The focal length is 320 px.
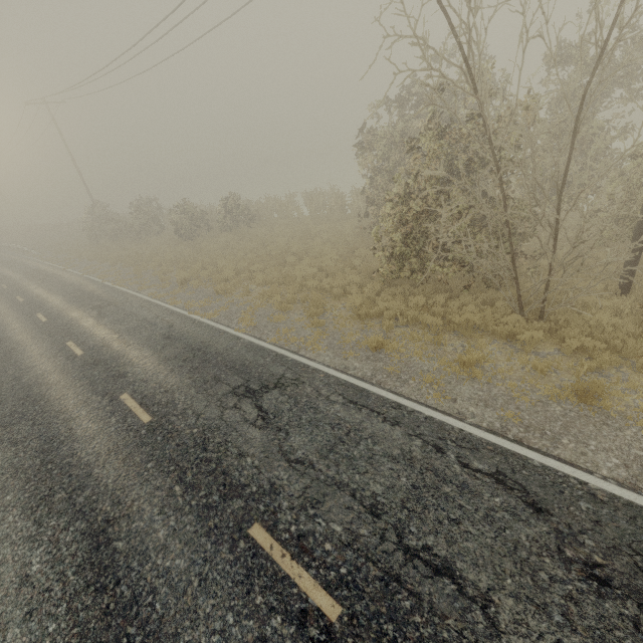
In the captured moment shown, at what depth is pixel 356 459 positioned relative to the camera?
579cm

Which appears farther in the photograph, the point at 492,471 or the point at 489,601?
the point at 492,471

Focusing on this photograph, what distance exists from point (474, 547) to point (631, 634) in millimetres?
1552

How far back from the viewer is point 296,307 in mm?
11891

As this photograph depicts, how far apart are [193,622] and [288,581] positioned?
1.30 meters

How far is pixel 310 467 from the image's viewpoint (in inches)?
228

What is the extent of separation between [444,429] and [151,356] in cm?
895

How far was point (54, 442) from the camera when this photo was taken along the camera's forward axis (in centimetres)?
771

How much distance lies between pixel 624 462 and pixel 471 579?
3.28 meters

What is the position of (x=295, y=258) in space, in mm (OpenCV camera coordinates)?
(-1270, -3113, 15938)

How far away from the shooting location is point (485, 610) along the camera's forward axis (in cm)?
376

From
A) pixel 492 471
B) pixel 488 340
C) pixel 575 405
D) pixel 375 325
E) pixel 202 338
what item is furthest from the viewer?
pixel 202 338

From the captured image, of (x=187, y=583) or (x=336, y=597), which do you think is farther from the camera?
(x=187, y=583)

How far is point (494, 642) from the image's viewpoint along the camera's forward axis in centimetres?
352

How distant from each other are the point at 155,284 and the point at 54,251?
24.3 meters

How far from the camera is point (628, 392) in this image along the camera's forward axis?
6191mm

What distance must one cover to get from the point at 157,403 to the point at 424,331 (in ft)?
24.2

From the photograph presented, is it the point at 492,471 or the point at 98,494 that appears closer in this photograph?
the point at 492,471

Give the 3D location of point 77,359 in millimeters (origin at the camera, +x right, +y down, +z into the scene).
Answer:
(-8419, 1302, 11109)

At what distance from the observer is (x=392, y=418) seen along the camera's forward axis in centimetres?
649

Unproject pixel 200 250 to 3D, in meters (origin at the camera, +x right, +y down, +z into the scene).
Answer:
(-7.95, -4.65, 21.11)

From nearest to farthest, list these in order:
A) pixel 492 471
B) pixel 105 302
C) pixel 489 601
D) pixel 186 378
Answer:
1. pixel 489 601
2. pixel 492 471
3. pixel 186 378
4. pixel 105 302
